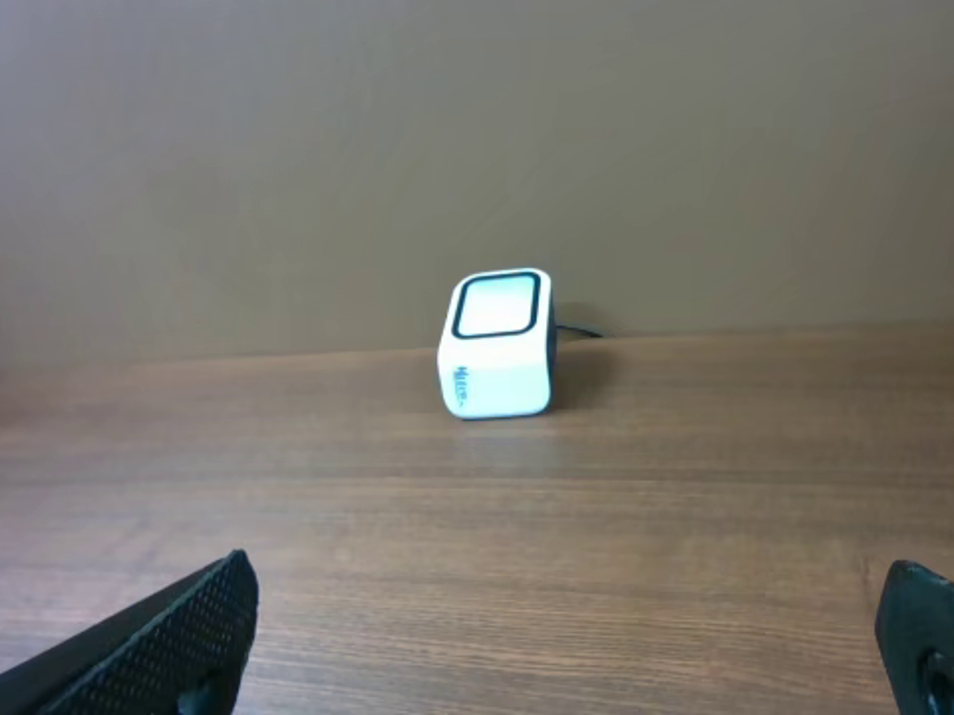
The scanner lies roughly 41.9 centimetres from the fingertips.
